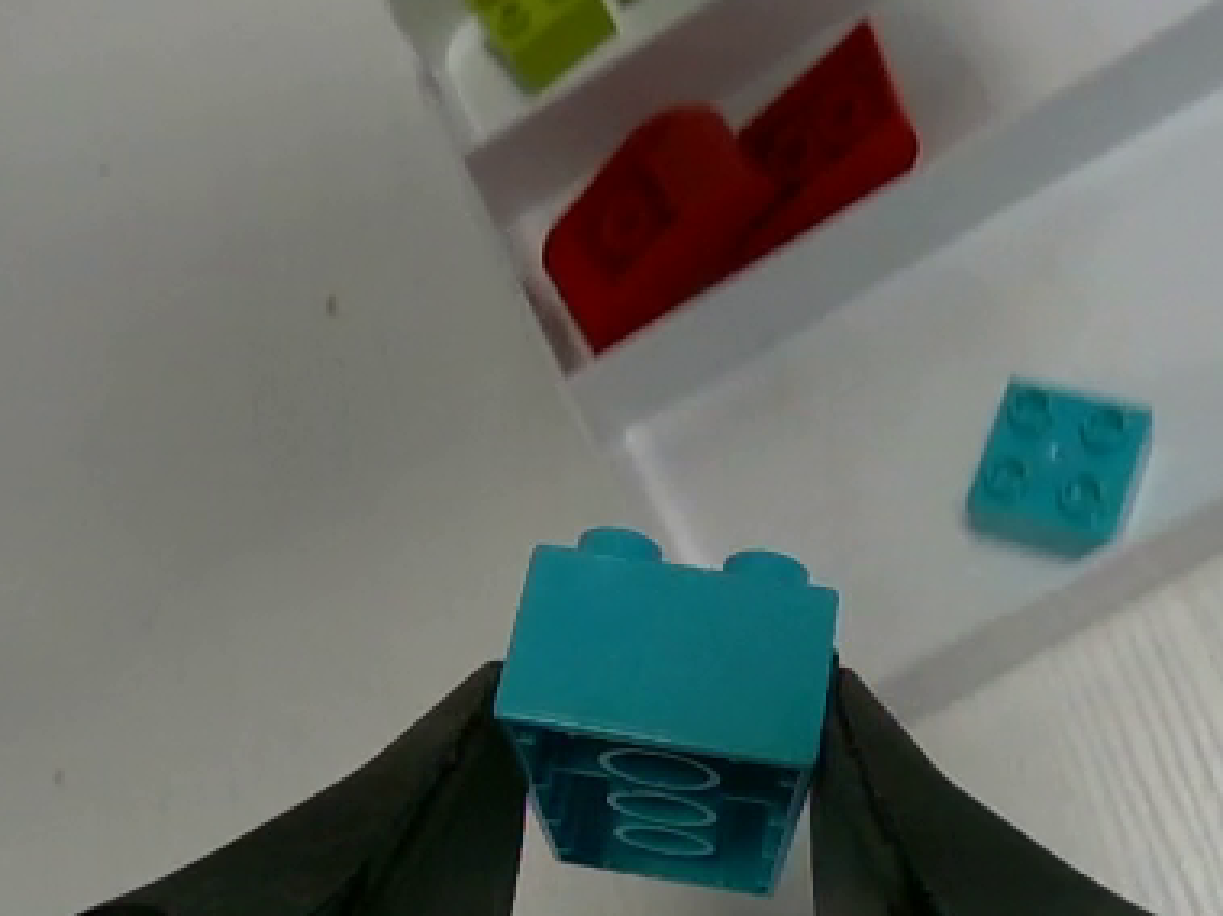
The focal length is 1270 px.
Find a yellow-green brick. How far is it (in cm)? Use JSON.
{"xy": [546, 20], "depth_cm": 35.6}
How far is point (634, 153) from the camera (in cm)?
30.9
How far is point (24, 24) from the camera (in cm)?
46.7
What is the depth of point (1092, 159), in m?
0.310
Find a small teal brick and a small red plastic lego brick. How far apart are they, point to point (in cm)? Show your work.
Small teal brick: at (663, 698), depth ≈ 12.2 cm
Small red plastic lego brick: at (669, 208), depth ≈ 30.3 cm
Difference in the image plane ≈ 9.8 cm
Depth difference = 30.3 − 12.2 = 18.1 cm
Total distance = √(difference in the image plane² + depth difference²) = √(9.8² + 18.1²) = 20.6 cm
